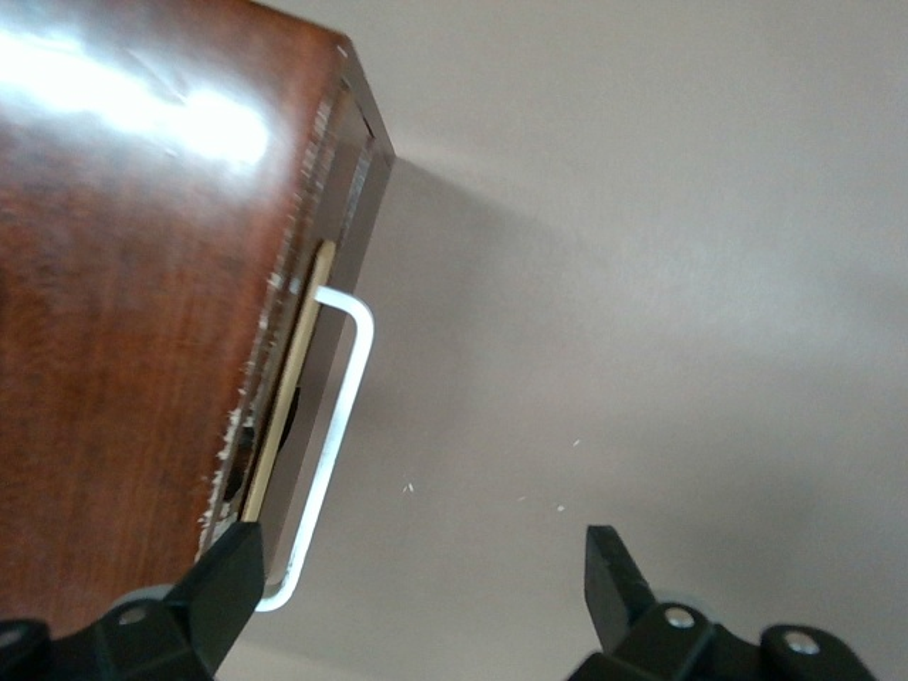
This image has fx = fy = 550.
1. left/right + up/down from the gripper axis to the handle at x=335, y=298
left 4.7 centimetres, then up 7.6 centimetres
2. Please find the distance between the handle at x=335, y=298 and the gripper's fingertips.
13.2 centimetres
